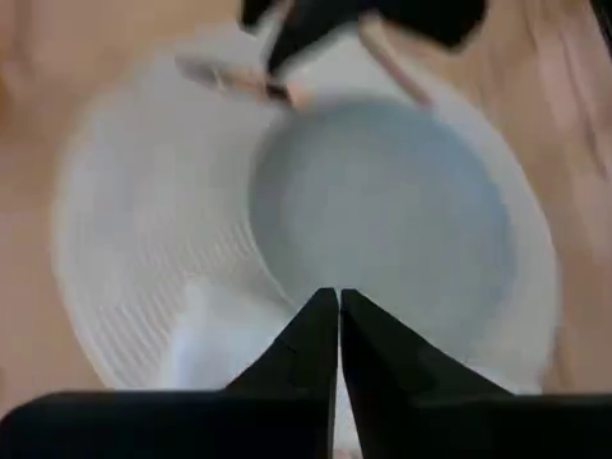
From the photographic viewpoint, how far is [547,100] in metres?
0.43

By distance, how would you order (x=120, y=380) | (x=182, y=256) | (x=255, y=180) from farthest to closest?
(x=255, y=180), (x=182, y=256), (x=120, y=380)

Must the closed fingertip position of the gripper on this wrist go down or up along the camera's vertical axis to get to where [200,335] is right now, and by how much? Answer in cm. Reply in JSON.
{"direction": "down", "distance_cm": 4.3}

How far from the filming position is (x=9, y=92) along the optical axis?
10.86 inches

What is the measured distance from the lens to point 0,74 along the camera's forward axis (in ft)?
0.92

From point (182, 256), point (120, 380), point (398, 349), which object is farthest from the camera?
point (182, 256)

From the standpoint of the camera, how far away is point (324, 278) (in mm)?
278

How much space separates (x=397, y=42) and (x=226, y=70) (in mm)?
174

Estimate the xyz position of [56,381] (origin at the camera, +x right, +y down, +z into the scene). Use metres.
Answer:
(-0.134, 0.082, 0.216)

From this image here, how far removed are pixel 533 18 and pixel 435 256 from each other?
359mm

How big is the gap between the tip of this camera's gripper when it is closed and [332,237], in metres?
0.18

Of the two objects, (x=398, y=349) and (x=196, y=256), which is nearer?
(x=398, y=349)

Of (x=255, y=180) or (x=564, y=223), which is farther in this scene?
(x=564, y=223)

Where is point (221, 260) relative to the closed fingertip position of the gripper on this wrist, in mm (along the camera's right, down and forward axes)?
(-64, 0, 157)

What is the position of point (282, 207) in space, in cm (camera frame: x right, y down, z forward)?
(-1.7, -1.6, 29.2)

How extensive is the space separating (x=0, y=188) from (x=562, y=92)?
20.15 inches

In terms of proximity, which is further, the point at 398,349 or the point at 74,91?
the point at 74,91

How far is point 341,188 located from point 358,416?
238 mm

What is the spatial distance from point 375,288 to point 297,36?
166 millimetres

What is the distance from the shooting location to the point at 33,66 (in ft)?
0.94

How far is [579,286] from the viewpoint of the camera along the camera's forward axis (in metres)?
0.34

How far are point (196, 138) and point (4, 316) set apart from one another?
16.3 cm

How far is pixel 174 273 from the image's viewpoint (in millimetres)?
255

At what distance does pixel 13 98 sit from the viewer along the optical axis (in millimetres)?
274

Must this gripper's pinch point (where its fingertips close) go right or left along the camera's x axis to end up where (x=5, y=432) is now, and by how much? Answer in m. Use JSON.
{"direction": "left", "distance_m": 0.034}

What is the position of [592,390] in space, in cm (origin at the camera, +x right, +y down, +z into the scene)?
(21.0, 11.8, 30.1)

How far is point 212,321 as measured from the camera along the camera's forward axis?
24.9 cm
